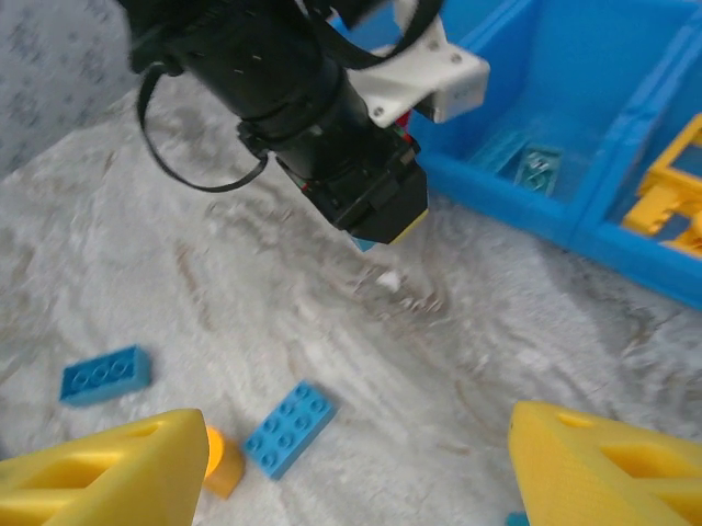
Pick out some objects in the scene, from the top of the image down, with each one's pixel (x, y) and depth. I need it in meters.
blue plastic bin: [567, 76]; 0.461 m
blue toy brick: [504, 146]; 0.424 m
yellow toy brick: [666, 190]; 0.354 m
blue plastic bin: [600, 236]; 0.314 m
blue toy brick: [117, 374]; 0.345 m
blue toy brick: [305, 411]; 0.307 m
yellow toy brick: [226, 462]; 0.277 m

